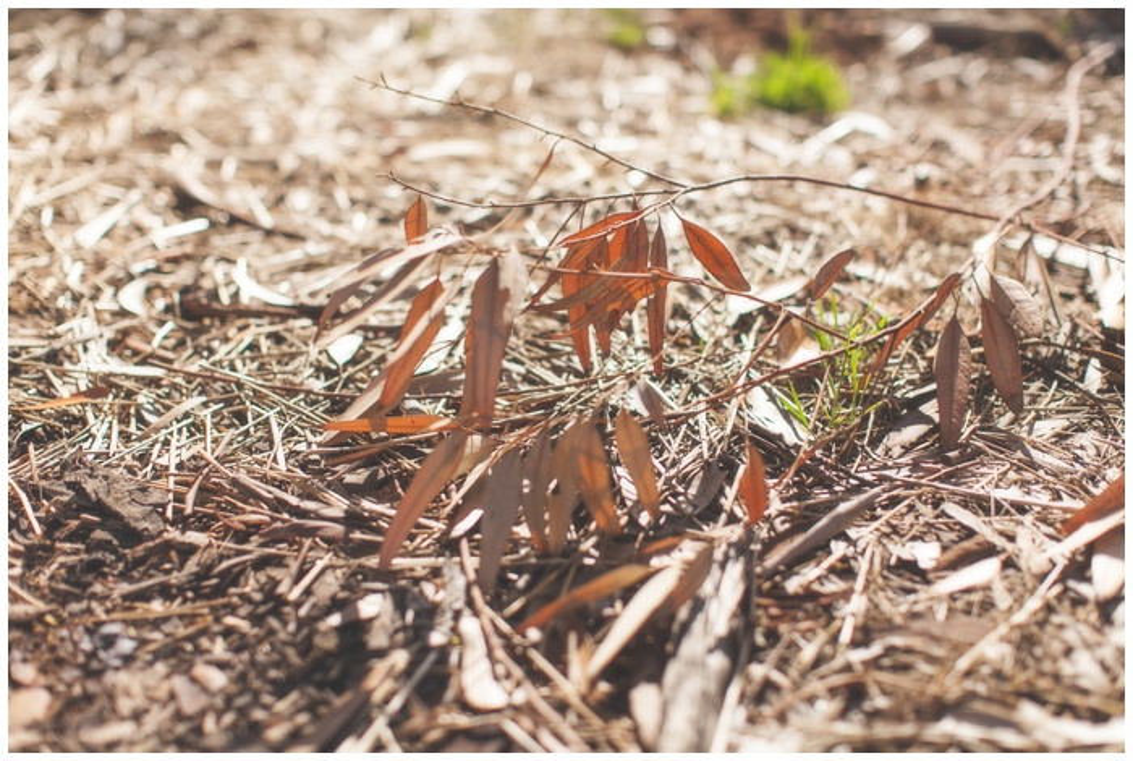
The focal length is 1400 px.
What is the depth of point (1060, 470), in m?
0.752
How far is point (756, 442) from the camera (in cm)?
77.9
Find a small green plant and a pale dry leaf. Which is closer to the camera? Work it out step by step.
Small green plant: at (839, 371), depth ≈ 80.5 cm
Pale dry leaf: at (499, 514), depth ≈ 70.1 cm
Depths: 70.1 < 80.5
Closer to the camera: pale dry leaf
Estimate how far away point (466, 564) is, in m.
0.701
